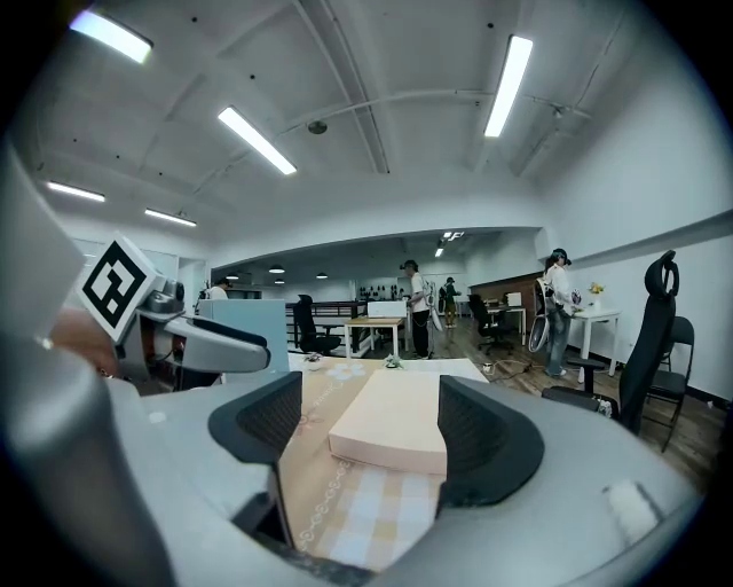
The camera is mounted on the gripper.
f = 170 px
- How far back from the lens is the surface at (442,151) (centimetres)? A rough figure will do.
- 229 cm, roughly.
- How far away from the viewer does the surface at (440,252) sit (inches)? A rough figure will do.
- Roughly 206 in from the viewpoint.
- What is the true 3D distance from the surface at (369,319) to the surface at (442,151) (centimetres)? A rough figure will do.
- That's roughly 301 cm.
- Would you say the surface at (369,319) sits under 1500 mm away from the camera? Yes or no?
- No.
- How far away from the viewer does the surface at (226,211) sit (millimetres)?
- Around 3808 mm.
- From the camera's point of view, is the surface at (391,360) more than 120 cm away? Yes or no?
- No.
